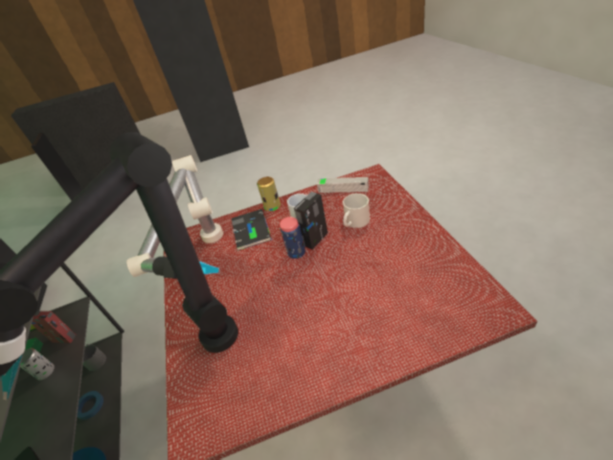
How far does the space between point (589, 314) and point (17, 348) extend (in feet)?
6.27

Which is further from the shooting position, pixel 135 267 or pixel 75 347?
pixel 75 347

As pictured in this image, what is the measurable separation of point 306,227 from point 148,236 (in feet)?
1.62

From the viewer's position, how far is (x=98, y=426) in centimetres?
152.0

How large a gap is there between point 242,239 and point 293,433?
0.76 metres

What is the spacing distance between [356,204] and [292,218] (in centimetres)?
27.9

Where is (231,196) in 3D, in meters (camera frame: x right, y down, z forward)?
(-0.546, -0.240, 2.649)

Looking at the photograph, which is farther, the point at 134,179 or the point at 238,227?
the point at 238,227

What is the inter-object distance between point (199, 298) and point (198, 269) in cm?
7.9

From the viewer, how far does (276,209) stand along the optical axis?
4.606ft

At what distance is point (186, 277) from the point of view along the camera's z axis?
2.697 feet

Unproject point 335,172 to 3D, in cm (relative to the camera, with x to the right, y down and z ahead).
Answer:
(21.2, -41.4, 264.9)

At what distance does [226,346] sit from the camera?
0.97 meters

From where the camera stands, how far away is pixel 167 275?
3.365ft

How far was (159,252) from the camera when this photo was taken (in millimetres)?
2316

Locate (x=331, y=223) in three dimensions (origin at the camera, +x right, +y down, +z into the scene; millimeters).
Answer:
(90, -22, 1294)

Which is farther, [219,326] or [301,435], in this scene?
[301,435]

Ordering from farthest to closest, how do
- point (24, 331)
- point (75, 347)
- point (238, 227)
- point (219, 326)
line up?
point (75, 347), point (238, 227), point (219, 326), point (24, 331)

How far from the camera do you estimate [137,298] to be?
2046 mm

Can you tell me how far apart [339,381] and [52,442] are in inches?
40.45

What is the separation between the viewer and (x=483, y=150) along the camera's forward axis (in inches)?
99.96

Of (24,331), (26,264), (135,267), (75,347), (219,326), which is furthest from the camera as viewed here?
(75,347)

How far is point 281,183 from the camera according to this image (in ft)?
8.76
